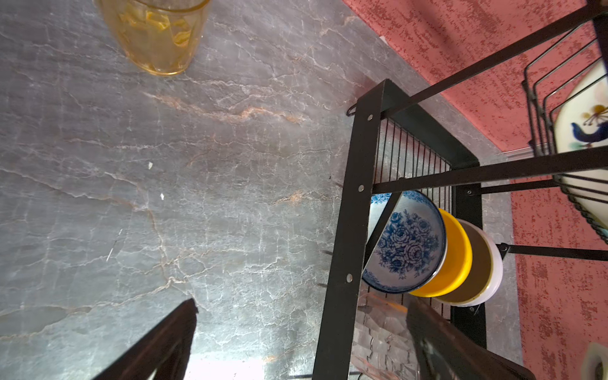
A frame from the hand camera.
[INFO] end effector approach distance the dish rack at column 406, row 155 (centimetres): 31.6
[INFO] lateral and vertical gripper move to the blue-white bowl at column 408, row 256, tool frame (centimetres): 13.8 right / 10.6 down
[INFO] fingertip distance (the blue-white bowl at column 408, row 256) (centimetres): 22.6
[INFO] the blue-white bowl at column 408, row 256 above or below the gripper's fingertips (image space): above
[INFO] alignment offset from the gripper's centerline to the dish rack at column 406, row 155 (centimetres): 19.8 right / 3.8 down
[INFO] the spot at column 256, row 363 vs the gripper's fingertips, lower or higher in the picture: lower
